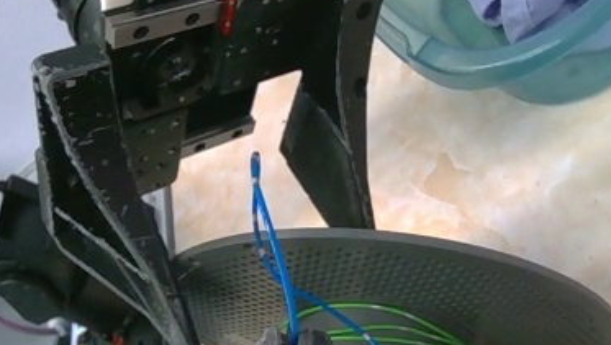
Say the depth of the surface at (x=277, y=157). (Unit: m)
0.582 m.
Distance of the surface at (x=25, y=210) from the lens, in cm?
51.1 cm.
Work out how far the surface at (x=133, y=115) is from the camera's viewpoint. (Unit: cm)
27.3 cm.
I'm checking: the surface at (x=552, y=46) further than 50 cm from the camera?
No.
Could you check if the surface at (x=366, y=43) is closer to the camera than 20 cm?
No.
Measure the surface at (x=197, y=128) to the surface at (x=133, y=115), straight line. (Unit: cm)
5.0 cm.
